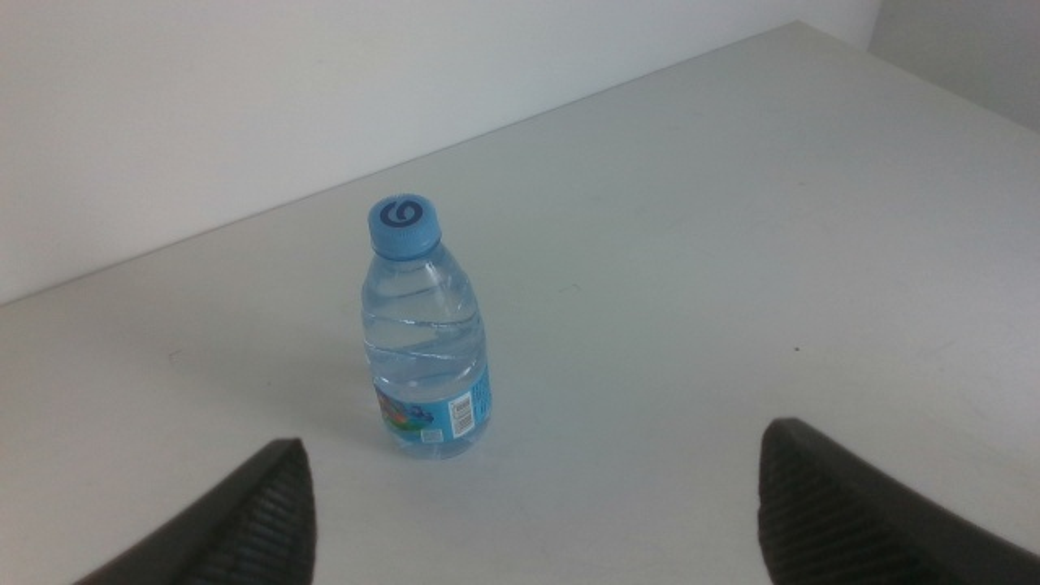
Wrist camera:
* **the bottle width, estimated:** 5.9 centimetres.
* **true width of the blue cap:** 2.9 centimetres.
* **the blue cap depth from viewpoint:** 33.2 centimetres.
